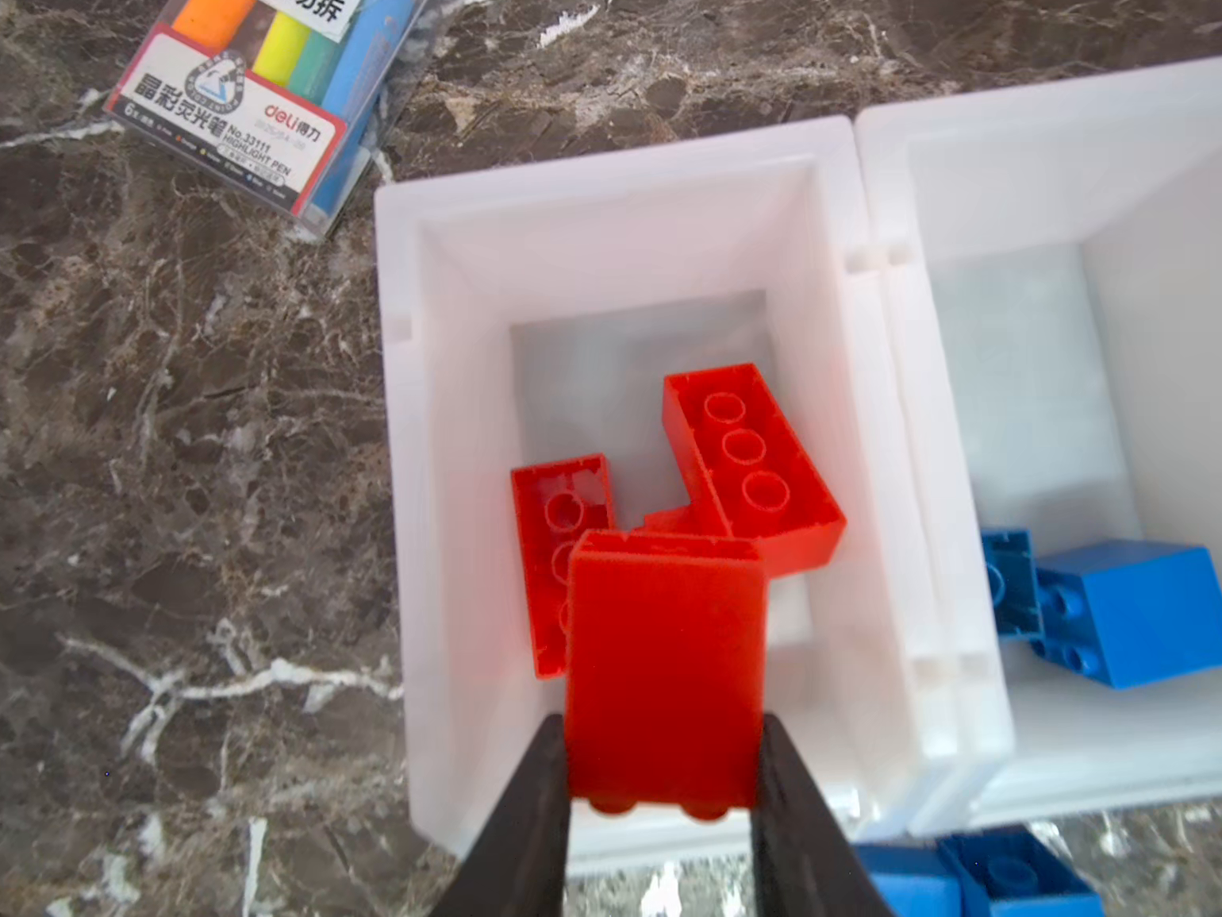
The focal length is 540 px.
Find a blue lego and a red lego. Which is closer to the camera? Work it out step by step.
Blue lego: at (1134, 607), depth ≈ 15.7 cm
Red lego: at (669, 597), depth ≈ 8.3 cm
Comparison: 8.3 < 15.7
Closer: red lego
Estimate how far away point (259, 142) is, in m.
0.20
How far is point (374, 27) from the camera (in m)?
0.21
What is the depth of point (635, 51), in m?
0.22
